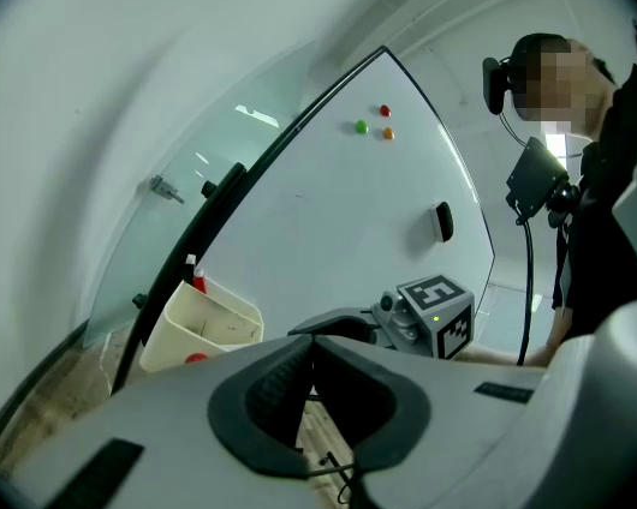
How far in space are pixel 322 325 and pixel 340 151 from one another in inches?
11.40

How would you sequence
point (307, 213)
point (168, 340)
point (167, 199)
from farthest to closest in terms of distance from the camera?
1. point (167, 199)
2. point (307, 213)
3. point (168, 340)

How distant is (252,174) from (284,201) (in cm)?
6.2

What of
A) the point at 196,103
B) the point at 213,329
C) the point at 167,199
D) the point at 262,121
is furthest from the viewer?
the point at 262,121

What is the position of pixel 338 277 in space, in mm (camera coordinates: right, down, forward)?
(37, 44, 334)

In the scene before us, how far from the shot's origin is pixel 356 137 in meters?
0.311

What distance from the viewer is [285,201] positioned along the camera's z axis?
0.272 meters

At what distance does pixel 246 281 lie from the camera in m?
0.264

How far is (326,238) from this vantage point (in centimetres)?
31.2

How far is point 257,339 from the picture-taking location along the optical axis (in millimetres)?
219

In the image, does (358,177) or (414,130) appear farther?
(414,130)

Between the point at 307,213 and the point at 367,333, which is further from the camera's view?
the point at 307,213

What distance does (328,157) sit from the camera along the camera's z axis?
293 mm

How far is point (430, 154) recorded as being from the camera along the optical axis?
0.419 m

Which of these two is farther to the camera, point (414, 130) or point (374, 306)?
point (414, 130)

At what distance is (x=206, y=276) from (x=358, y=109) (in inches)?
16.42

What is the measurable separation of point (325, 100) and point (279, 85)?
1214 mm

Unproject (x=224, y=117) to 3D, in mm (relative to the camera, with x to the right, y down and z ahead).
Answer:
(-519, -755, 774)

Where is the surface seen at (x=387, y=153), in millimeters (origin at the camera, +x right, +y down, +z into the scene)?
(152, -220, 349)

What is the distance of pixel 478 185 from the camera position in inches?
89.96

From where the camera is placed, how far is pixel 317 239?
1.001ft

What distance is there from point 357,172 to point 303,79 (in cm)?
164.0

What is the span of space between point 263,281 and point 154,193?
2.745 ft
